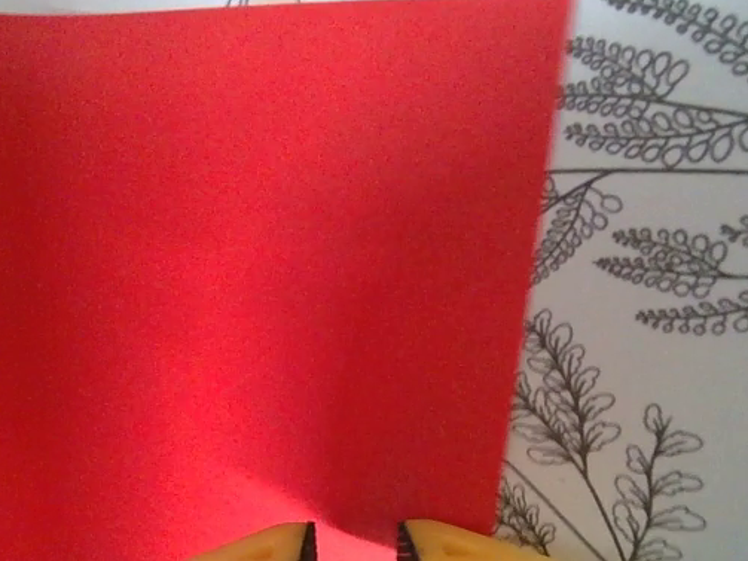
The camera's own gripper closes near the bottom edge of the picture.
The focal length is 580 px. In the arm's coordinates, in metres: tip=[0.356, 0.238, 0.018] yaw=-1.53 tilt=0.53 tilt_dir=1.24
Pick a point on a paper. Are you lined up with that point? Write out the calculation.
Paper: pixel (213, 237)
Where the gripper would land: (366, 537)
Gap right in the picture ~ -0.026 m
Gap up in the picture ~ 0.048 m
Picture right, in the arm's axes = (cos(yaw), sin(yaw)) = (cos(-1.53), sin(-1.53)) = (0.041, -0.999)
Picture up, in the arm's axes = (-sin(yaw), cos(yaw)) = (0.999, 0.041)
Move = gap right * picture right + gap up * picture up = -0.026 * (0.041, -0.999) + 0.048 * (0.999, 0.041) = (0.047, 0.028) m
New position = tip + move = (0.356, 0.238) + (0.047, 0.028) = (0.403, 0.266) m
Length of the move = sqrt(0.047**2 + 0.028**2) = 0.055 m
Lined up (within 0.02 m)? 0.055 >= 0.02, so no
